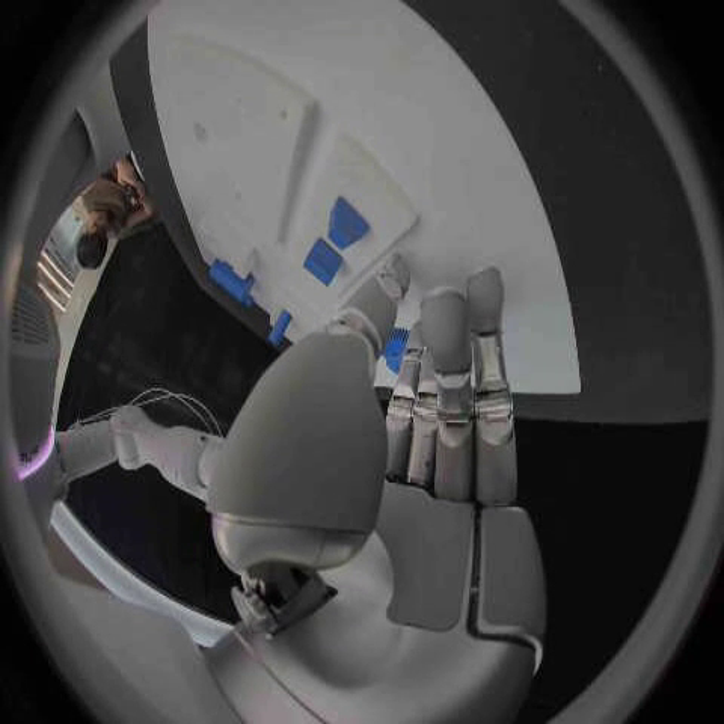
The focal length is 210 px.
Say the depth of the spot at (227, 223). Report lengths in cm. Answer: 16.5 cm.
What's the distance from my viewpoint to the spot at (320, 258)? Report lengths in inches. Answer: 4.9 in.
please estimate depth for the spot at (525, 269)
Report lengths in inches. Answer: 3.2 in.
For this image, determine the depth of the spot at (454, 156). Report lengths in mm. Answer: 62 mm.
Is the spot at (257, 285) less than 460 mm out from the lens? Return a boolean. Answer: True
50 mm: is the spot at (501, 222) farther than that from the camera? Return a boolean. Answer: True
